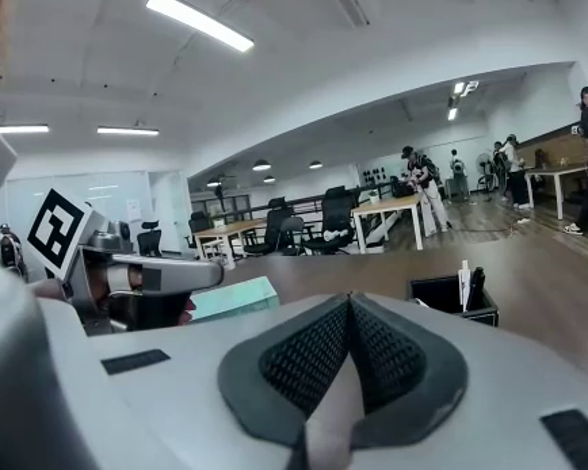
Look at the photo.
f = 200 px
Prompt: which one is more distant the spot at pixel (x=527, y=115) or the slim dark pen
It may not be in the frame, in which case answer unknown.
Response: The spot at pixel (x=527, y=115)

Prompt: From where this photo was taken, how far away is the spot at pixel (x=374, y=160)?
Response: 4.54 m

